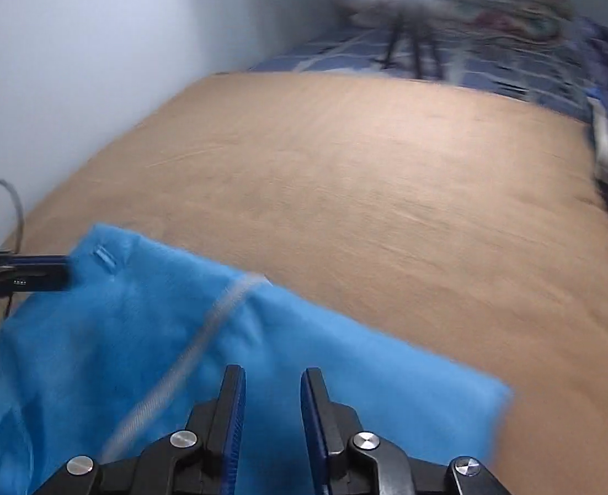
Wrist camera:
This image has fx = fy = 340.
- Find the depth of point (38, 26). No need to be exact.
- 325mm
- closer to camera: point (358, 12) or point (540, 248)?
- point (540, 248)
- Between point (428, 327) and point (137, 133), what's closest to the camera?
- point (428, 327)
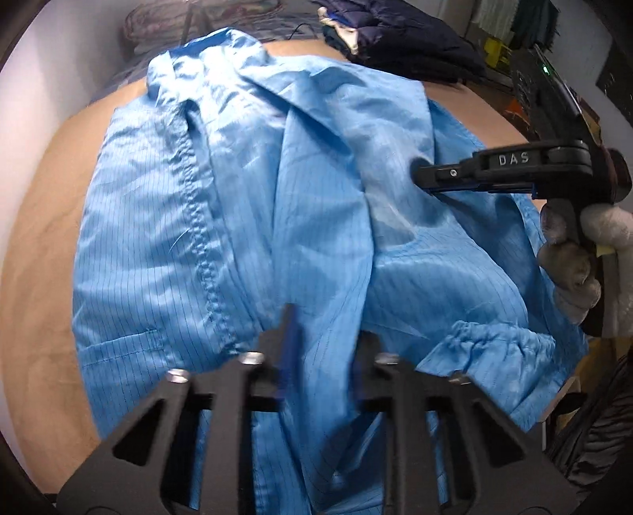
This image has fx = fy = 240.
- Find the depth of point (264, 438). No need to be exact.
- 103mm
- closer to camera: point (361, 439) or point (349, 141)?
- point (361, 439)
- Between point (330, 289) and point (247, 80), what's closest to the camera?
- point (330, 289)
